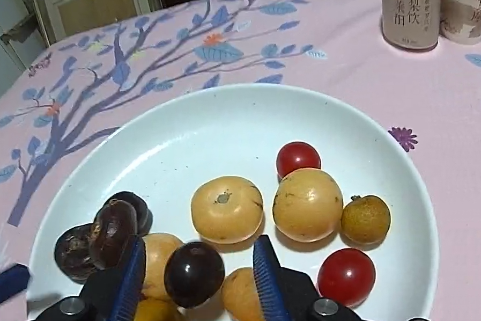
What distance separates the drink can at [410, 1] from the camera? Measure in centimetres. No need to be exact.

24 cm

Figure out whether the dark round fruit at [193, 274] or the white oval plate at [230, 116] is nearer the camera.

the dark round fruit

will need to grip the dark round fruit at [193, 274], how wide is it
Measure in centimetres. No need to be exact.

3 cm

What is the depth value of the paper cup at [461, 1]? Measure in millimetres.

221 mm

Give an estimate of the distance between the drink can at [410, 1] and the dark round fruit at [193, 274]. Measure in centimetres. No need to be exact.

30 cm

